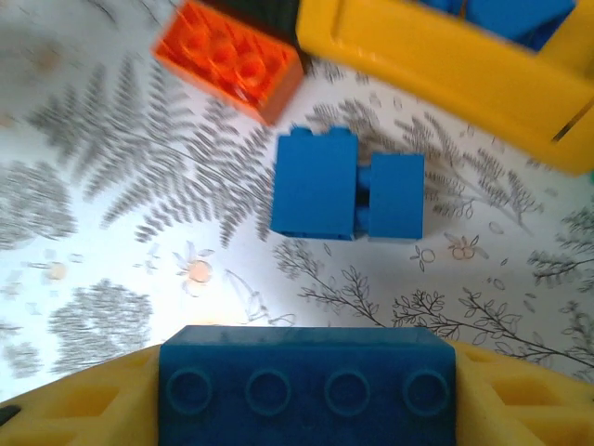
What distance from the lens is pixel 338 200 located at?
5.33 inches

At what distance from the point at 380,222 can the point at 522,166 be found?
7.5cm

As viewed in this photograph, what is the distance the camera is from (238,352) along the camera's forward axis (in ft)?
0.24

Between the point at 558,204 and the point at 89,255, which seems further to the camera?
the point at 89,255

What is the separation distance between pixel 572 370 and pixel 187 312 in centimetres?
16.6

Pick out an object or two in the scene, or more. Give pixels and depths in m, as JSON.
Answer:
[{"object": "orange-yellow bin", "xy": [445, 70], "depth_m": 0.129}]

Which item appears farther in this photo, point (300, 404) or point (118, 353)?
point (118, 353)

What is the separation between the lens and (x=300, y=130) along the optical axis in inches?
5.77

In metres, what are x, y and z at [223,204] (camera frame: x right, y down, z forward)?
(-0.037, -0.009, 0.177)

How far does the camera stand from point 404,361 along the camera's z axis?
0.237 feet

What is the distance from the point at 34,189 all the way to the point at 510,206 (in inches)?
9.45

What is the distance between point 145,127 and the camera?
0.623ft

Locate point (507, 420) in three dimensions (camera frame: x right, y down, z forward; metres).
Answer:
(0.034, 0.032, 0.058)

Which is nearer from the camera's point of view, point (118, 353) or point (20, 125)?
point (118, 353)

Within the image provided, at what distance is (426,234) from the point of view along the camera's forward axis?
159mm

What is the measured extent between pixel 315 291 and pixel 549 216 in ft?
0.34

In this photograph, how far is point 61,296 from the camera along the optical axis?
18.6 centimetres

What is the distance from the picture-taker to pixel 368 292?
6.29 inches
